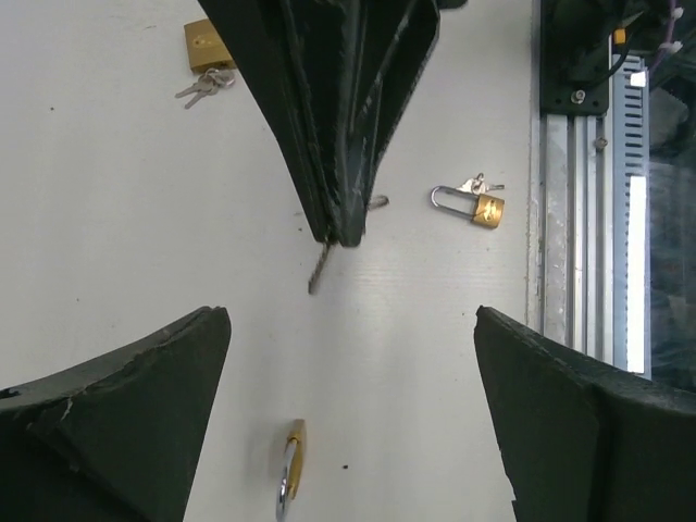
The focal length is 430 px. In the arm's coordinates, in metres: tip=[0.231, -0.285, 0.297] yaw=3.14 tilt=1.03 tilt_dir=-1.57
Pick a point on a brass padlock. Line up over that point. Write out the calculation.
Brass padlock: at (209, 53)
Going straight down, the gripper lands at: (354, 325)
Error right in the image ≈ -0.150 m
Error up in the image ≈ 0.277 m
Image right, in the arm's axes = (cos(yaw), sin(yaw)) = (cos(3.14), sin(3.14)) = (-1.000, 0.002)
Image up, in the arm's axes = (-sin(yaw), cos(yaw)) = (-0.002, -1.000)
Move = error right × image right + error up × image up = -0.150 × (-1.000, 0.002) + 0.277 × (-0.002, -1.000) = (0.149, -0.277) m
New position = tip + move = (0.231, -0.285) + (0.149, -0.277) = (0.380, -0.562) m
Distance to move = √(0.149² + (-0.277)²) = 0.315 m
Already lined up (within 0.02 m)? 0.315 ≥ 0.02, so no
